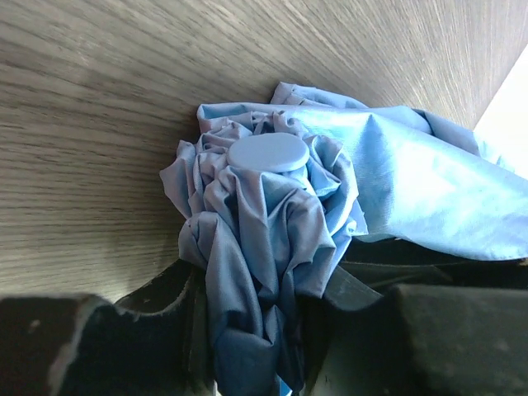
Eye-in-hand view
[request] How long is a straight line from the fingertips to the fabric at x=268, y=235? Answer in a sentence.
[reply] The fabric at x=268, y=235 is located 6.0 centimetres from the end effector's fingertips.
